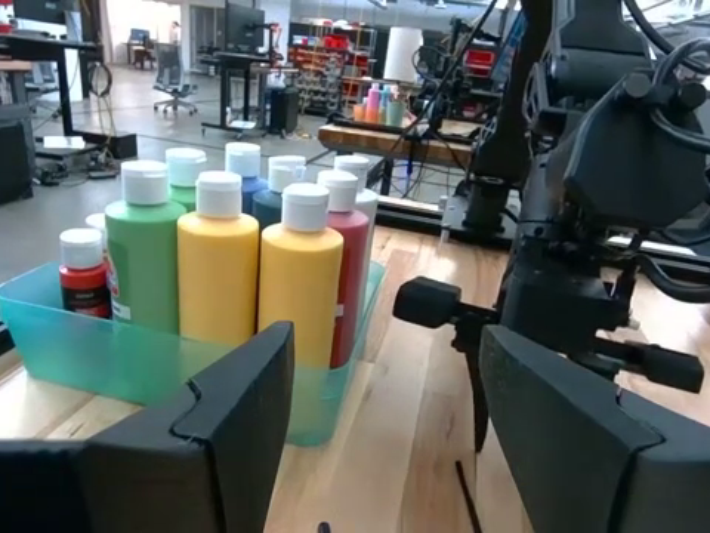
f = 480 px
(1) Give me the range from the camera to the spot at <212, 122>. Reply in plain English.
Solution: Roughly 442.2 centimeters.
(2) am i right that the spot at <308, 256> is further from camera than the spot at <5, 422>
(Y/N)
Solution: N
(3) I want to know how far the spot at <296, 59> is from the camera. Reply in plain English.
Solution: Maybe 410.8 centimeters.
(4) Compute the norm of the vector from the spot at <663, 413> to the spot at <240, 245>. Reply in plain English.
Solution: About 24.7 centimeters apart.
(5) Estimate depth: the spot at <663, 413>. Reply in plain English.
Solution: Depth: 6.6 centimeters.
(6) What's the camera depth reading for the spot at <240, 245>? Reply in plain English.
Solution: The spot at <240, 245> sits about 28.4 centimeters away.
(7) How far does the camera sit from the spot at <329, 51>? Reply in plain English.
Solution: Roughly 397.9 centimeters from the viewpoint.
